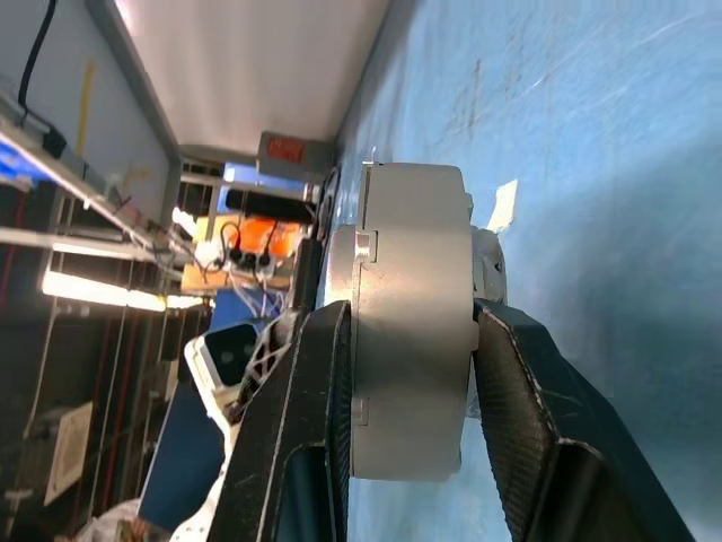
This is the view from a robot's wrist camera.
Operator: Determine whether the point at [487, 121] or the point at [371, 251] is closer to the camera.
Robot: the point at [371, 251]
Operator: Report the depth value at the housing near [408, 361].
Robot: approximately 90 mm
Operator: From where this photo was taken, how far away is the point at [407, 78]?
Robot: approximately 485 mm
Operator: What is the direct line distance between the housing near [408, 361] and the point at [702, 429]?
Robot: approximately 80 mm
